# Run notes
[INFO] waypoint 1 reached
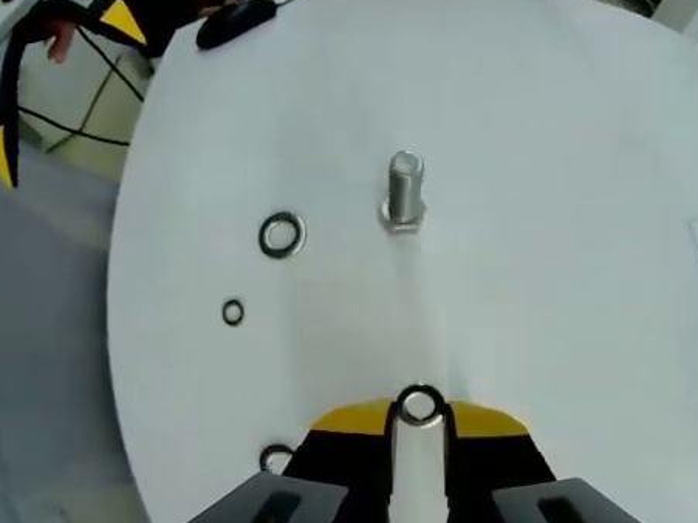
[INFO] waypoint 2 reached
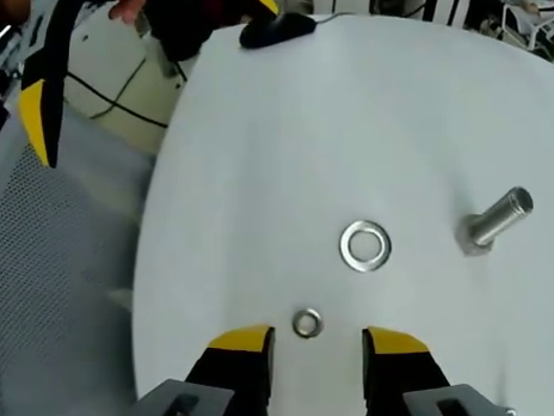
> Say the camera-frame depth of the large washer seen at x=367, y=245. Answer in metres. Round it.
The camera's distance to the large washer seen at x=367, y=245 comes out to 0.16 metres.
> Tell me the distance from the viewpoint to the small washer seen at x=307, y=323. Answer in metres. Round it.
The estimated depth of the small washer seen at x=307, y=323 from the camera is 0.15 metres.
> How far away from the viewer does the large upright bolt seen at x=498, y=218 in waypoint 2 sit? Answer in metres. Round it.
The large upright bolt seen at x=498, y=218 in waypoint 2 has a depth from the camera of 0.11 metres.
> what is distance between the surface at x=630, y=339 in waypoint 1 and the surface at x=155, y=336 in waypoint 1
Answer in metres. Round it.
The distance of the surface at x=630, y=339 in waypoint 1 from the surface at x=155, y=336 in waypoint 1 is about 0.37 metres.
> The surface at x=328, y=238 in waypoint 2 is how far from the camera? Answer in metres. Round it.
The estimated depth of the surface at x=328, y=238 in waypoint 2 from the camera is 0.17 metres.
